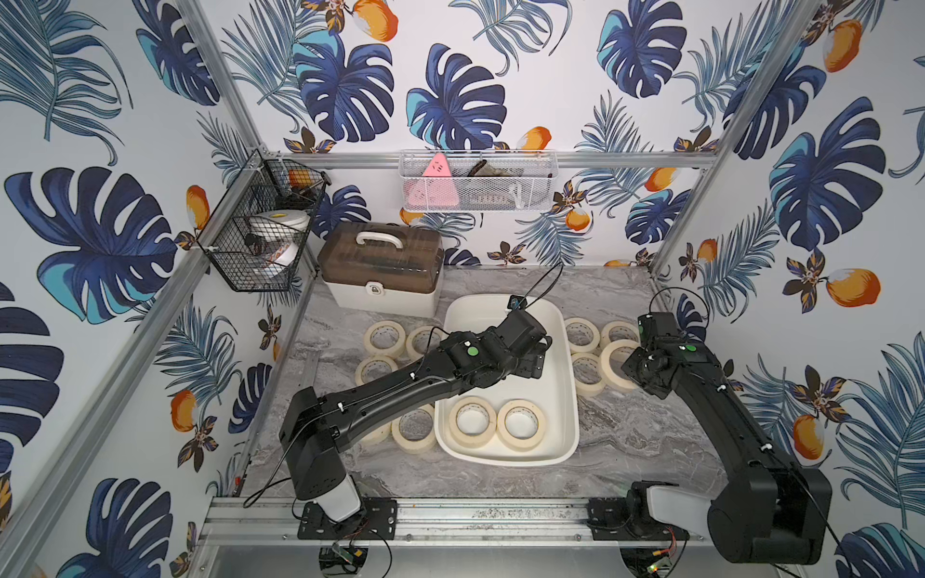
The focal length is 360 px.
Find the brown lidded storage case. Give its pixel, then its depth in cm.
(397, 270), 100.9 cm
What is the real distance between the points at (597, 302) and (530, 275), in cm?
23.4
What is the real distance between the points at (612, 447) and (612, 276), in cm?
58.5
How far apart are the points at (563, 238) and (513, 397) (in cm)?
55.4
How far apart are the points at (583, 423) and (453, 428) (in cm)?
32.5
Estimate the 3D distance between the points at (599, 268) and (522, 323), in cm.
82.6
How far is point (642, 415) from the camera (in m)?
0.914
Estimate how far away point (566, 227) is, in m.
1.137
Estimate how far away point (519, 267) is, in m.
1.257
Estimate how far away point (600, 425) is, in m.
0.894
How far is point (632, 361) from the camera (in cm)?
77.3
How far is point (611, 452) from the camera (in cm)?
85.4
